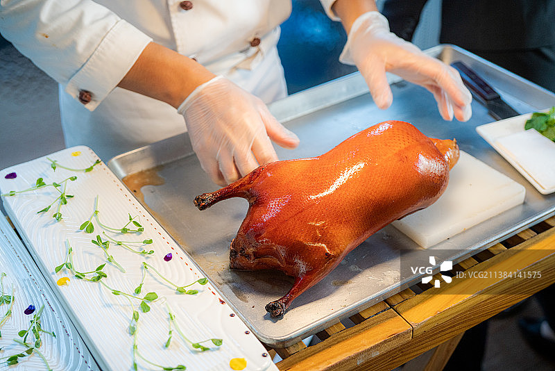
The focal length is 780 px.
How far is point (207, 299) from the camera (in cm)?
88.4
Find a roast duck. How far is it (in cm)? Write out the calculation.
Position in the image: (334, 202)
Opposite edges: (229, 252), (454, 142)
Apparent span = √((454 - 229)² + (252 - 142)²) = 250 px
Physical span ≈ 30.6 cm
Depth = focal length · physical span / apparent span = 780 · 30.6 / 250 = 95.5 cm
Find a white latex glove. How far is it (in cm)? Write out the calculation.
Position in the image: (403, 64)
Opposite edges: (349, 34), (471, 110)
Apparent span = √((471 - 349)² + (110 - 34)²) = 144 px
Physical span ≈ 22.2 cm
Depth = focal length · physical span / apparent span = 780 · 22.2 / 144 = 120.2 cm
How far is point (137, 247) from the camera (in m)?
0.956
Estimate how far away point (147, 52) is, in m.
1.085
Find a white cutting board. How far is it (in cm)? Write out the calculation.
Position in the image: (463, 202)
Opposite edges: (406, 234), (508, 177)
Apparent span = √((508 - 406)² + (234 - 177)²) = 117 px
Physical span ≈ 15.8 cm
Depth = focal length · physical span / apparent span = 780 · 15.8 / 117 = 105.3 cm
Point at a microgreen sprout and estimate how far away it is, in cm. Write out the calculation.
Position in the image: (175, 285)
Opposite edges: (143, 266), (198, 290)
Apparent span = √((198 - 143)² + (290 - 266)²) = 60 px
Physical span ≈ 6.9 cm
Depth = focal length · physical span / apparent span = 780 · 6.9 / 60 = 89.7 cm
